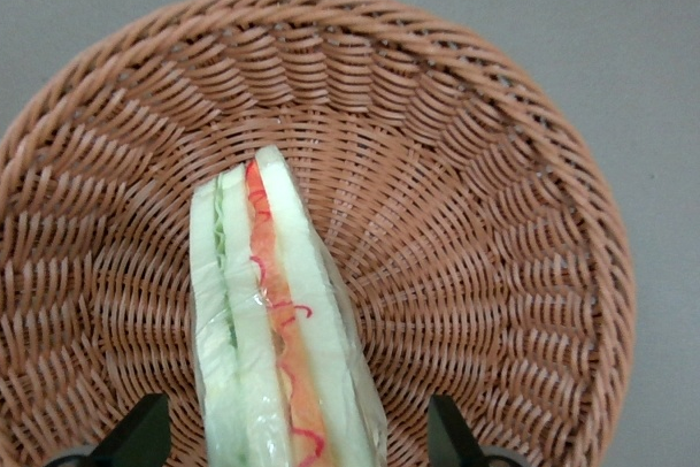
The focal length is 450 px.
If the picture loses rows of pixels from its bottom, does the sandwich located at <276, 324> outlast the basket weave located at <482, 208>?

no

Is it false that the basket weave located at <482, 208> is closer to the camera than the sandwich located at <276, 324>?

yes

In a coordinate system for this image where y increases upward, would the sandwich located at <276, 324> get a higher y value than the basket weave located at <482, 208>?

no

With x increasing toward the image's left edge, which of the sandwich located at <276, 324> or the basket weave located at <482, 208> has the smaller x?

the basket weave

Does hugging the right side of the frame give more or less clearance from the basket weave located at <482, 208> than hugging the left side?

less

